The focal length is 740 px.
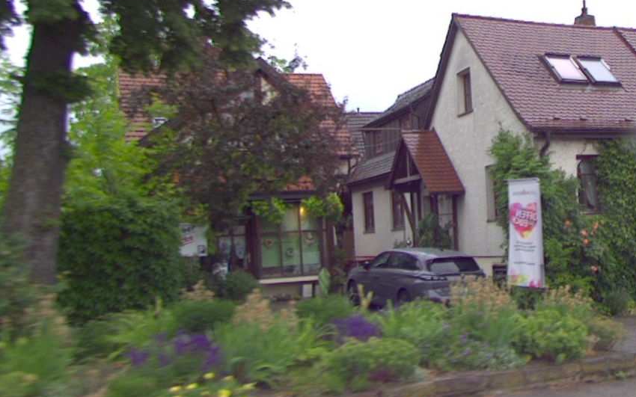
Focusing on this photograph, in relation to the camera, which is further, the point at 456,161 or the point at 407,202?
the point at 407,202

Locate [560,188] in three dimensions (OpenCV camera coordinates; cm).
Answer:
(531, -23, 1574)

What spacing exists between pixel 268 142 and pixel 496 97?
683cm

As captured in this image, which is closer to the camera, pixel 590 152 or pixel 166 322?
pixel 166 322

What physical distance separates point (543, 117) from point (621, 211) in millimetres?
2763

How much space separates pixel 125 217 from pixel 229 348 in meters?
6.78

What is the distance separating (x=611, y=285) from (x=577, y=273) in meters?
1.12

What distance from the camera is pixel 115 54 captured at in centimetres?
989

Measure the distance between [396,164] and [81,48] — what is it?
482 inches

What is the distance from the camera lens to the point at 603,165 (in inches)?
634

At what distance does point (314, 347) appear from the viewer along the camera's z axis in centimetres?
683

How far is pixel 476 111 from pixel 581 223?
4.25 meters

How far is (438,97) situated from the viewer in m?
20.7

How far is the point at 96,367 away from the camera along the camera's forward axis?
6.77 meters

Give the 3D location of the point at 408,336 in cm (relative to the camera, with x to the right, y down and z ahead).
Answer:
(92, 134, 737)

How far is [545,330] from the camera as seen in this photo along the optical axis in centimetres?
774

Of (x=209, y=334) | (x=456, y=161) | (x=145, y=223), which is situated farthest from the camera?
(x=456, y=161)

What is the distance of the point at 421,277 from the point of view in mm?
15090

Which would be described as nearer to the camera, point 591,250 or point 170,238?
point 170,238

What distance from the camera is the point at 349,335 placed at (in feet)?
22.5

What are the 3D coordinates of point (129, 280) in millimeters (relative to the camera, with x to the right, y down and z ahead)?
(-2985, 1296, 12665)

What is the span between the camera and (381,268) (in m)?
16.5

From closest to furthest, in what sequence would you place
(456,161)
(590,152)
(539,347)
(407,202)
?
(539,347) < (590,152) < (456,161) < (407,202)
